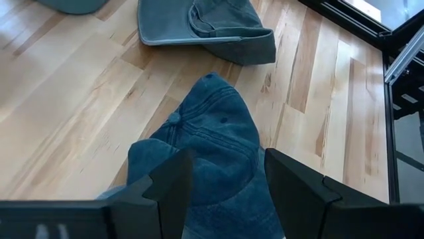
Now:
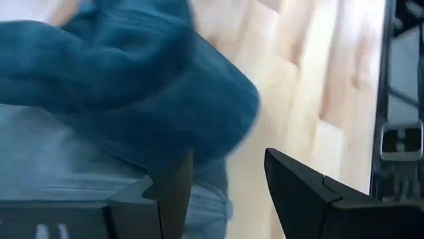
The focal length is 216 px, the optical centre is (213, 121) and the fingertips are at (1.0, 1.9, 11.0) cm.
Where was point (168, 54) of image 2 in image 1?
[246, 169]
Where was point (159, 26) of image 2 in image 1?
[238, 148]
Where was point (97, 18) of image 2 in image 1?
[182, 126]
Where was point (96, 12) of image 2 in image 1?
[181, 121]
